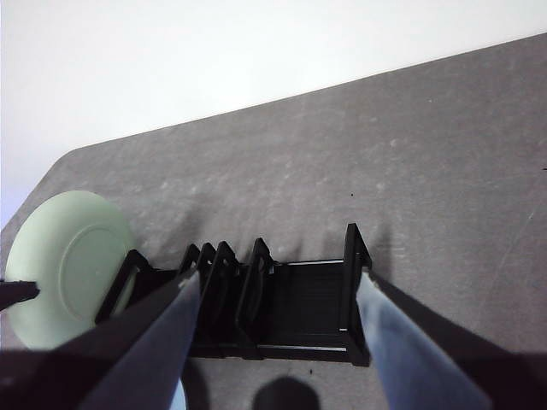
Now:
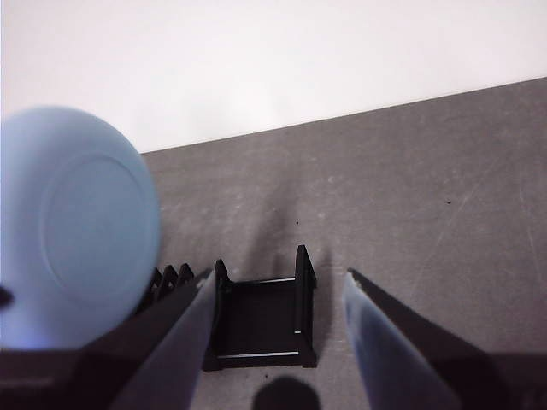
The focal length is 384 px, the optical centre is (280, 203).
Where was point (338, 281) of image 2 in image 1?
[399, 265]
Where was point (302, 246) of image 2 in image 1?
[353, 224]
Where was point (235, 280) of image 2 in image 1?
[280, 260]
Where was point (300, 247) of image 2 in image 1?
[350, 226]
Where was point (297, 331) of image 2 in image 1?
[342, 326]
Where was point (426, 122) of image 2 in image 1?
[517, 68]
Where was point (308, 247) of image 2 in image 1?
[362, 224]
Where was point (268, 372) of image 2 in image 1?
[314, 368]
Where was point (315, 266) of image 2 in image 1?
[371, 246]
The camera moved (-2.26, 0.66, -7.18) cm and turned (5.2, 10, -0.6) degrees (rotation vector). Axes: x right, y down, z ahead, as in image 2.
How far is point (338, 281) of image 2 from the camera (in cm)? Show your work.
Same point in image 1: (399, 265)
Lens distortion: small
Without the rotation = (399, 265) rotated by (-5.2, -10, 0.6) degrees = (329, 299)
Parallax in y = 299 - 281 = 18 px
Pixels from centre = 299 - 203 = 96 px
Depth = (focal length * move down - pixels from centre * move ahead) / parallax = (384 * 0.66 - 96 * (-7.18)) / 18 = (253.44 - (-689.28)) / 18 = 942.72 / 18 = 52.4 cm
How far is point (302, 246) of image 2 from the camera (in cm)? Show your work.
Same point in image 1: (353, 224)
Lens distortion: small
Without the rotation = (353, 224) rotated by (-5.2, -10, 0.6) degrees = (285, 259)
Parallax in x = 285 - 302 = -17 px
Pixels from centre = 285 - 280 = 5 px
Depth = (focal length * move right - pixels from centre * move ahead) / parallax = (384 * (-2.26) - 5 * (-7.18)) / (-17) = (-867.84 - (-35.9)) / (-17) = -831.94 / (-17) = 48.9 cm
